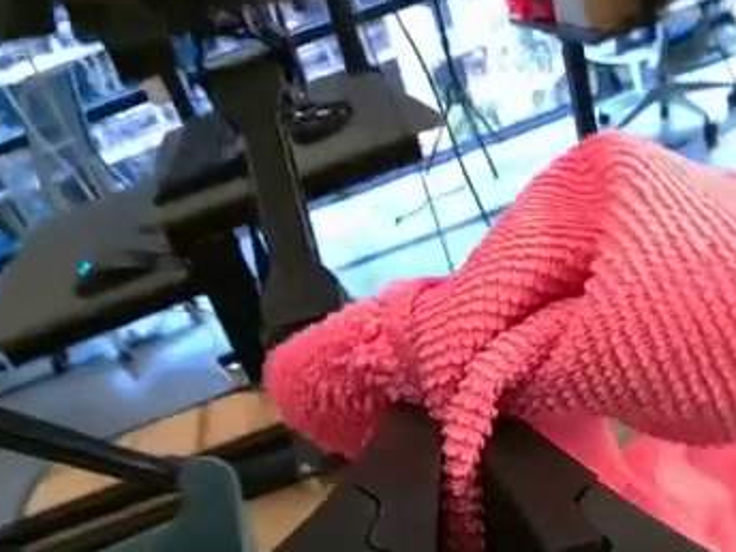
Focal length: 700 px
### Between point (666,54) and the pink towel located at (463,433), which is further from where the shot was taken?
It would be point (666,54).

